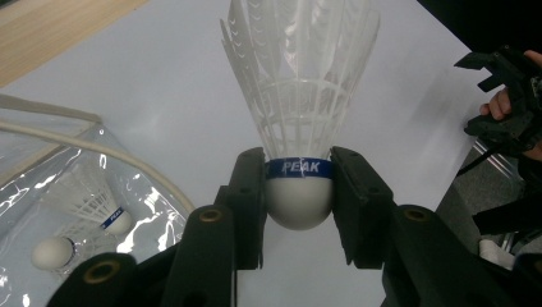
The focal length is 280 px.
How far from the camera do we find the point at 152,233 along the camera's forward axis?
1.008 feet

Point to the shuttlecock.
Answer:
(298, 128)

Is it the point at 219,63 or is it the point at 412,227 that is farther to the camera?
the point at 219,63

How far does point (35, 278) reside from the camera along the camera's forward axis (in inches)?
10.68

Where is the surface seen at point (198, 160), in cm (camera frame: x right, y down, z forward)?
(-8.9, 0.8, 34.0)

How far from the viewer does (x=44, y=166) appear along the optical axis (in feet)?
0.962

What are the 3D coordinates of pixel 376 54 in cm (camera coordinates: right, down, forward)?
(17.1, -16.2, 45.1)

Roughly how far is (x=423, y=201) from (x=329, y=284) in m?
0.190

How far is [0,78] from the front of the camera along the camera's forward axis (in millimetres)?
307

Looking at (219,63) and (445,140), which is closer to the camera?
(219,63)

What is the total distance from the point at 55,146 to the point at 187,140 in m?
0.138

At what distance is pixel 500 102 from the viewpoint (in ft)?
1.251

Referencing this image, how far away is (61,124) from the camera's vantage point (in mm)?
307

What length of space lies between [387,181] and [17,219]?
443 mm

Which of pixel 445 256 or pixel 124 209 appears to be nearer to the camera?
pixel 445 256

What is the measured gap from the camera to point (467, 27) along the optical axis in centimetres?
53.7

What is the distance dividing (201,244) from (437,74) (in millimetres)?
534

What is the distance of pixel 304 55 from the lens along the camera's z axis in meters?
0.080
